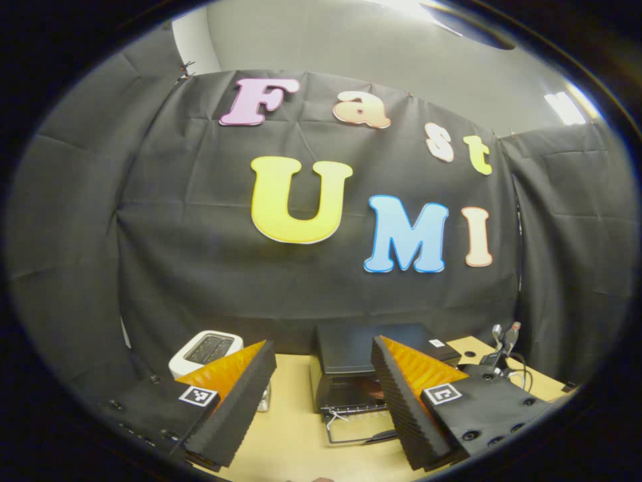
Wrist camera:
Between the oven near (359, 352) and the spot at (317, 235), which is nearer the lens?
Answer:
The oven near (359, 352), it seems.
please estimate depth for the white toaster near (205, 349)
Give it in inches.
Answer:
15.6 in.
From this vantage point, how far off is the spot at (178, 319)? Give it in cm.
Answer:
That's 60.5 cm.
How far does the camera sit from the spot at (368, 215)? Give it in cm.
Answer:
The spot at (368, 215) sits about 76.4 cm away.
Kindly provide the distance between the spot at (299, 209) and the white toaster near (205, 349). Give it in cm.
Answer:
My estimate is 57.4 cm.
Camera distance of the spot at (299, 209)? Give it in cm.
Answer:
Roughly 73.0 cm from the viewpoint.
